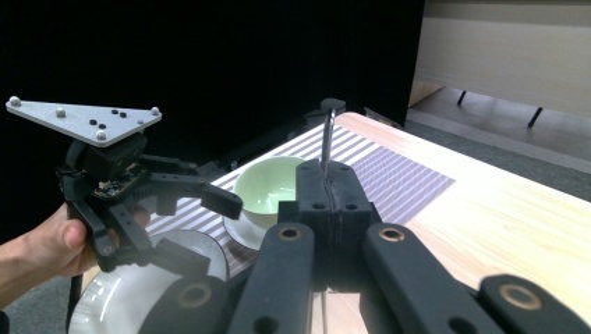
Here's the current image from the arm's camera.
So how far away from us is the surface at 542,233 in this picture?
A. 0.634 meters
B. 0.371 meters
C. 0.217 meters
B
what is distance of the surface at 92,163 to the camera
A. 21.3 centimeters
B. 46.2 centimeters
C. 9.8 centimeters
A
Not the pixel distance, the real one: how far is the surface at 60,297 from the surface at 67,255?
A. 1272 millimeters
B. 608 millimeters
A
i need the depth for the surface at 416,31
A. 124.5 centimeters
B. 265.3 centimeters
A
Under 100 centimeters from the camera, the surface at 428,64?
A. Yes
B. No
B
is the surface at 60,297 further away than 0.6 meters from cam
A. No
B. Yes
B
